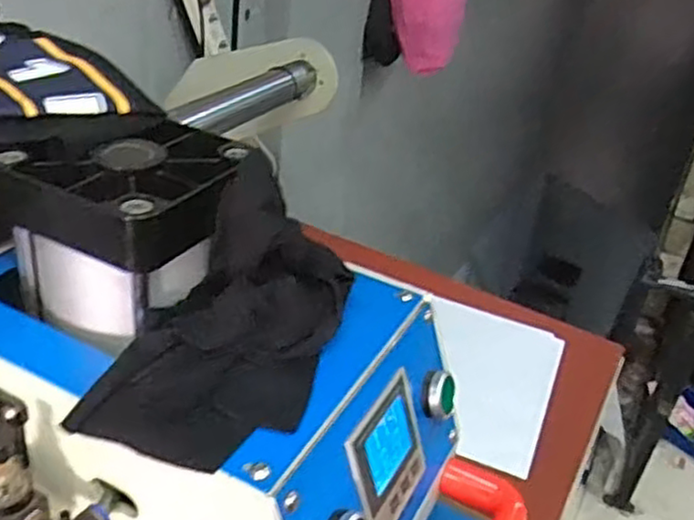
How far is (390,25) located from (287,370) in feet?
5.50

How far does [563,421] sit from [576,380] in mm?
95

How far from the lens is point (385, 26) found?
6.245ft

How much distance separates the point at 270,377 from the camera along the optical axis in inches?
14.29

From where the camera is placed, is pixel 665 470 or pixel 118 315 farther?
pixel 665 470

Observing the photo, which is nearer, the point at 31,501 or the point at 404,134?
the point at 31,501

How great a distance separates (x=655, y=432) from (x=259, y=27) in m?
1.75

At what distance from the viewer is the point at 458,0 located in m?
1.97

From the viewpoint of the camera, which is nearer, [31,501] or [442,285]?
[31,501]

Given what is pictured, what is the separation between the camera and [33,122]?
0.39m

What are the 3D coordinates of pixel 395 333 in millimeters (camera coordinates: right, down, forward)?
(29, 43, 424)

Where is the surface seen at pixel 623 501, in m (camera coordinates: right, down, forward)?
(0.833, 0.728, 2.186)

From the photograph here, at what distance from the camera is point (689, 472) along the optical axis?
2.27m

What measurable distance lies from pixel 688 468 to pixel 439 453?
2163mm

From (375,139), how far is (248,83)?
1.10m

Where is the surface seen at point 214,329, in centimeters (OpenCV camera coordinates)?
(-6.5, 3.4, 35.7)

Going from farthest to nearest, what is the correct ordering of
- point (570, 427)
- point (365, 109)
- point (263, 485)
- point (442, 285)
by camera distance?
1. point (365, 109)
2. point (442, 285)
3. point (570, 427)
4. point (263, 485)

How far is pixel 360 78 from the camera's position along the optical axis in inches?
79.57

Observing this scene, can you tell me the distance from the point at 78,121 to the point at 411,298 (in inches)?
8.71

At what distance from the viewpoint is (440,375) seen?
44.4cm

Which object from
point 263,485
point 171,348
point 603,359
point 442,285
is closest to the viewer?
point 263,485

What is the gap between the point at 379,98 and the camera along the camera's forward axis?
2033 millimetres

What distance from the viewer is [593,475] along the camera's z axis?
222.5cm
